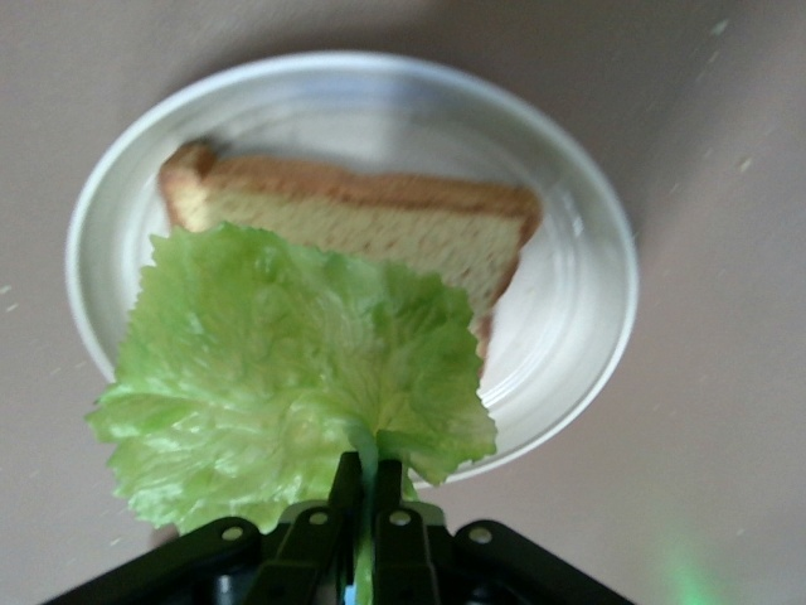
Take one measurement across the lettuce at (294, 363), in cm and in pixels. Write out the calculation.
Real size ≈ 10.9 cm
Opposite edges: (96, 405), (468, 328)
Apparent size = √((468 - 96)² + (405 - 328)²) = 380 px
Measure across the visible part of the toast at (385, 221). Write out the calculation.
Real size ≈ 10.8 cm
Opposite edges: (194, 140), (511, 275)
Apparent size = √((511 - 194)² + (275 - 140)²) = 345 px
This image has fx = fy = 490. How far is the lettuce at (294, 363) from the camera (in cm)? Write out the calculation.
Distance from the camera = focal length × real size / apparent size = 490 × 10.9 / 380 = 14.1 cm
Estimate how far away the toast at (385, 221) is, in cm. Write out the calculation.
Distance from the camera = focal length × real size / apparent size = 490 × 10.8 / 345 = 15.3 cm
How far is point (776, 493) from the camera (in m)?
0.301
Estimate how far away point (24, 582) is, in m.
0.379
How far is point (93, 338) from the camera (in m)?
0.178
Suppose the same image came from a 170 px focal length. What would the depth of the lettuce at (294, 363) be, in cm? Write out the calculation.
Distance from the camera = focal length × real size / apparent size = 170 × 10.9 / 380 = 4.9 cm
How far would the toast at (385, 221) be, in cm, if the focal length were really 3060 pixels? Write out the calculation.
Distance from the camera = focal length × real size / apparent size = 3060 × 10.8 / 345 = 95.8 cm
